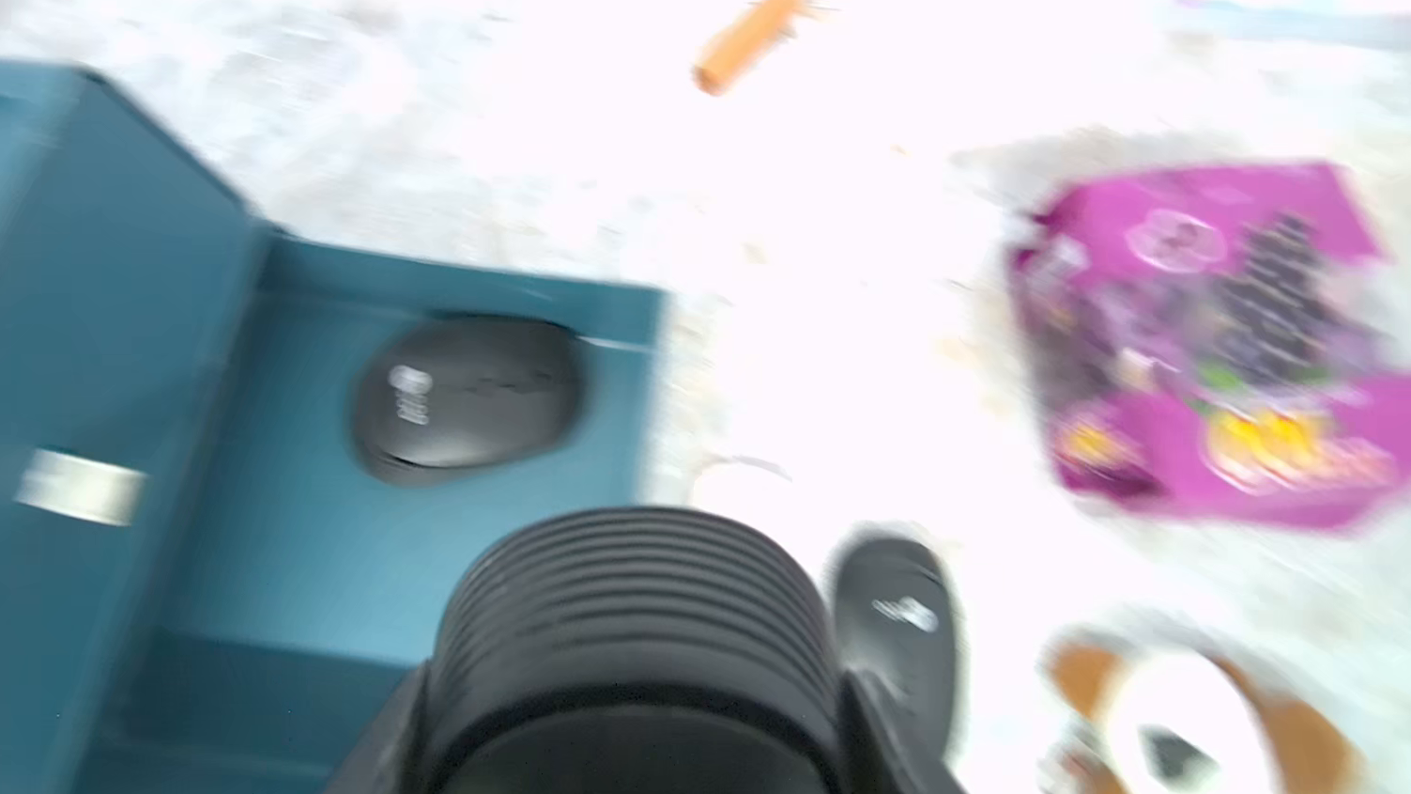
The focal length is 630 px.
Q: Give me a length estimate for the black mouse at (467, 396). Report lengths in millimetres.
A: It measures roughly 95 mm.
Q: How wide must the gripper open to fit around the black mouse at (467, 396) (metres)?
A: Around 0.065 m, I'd say.
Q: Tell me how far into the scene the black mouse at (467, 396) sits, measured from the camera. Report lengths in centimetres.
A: It's roughly 26.1 cm from the lens.
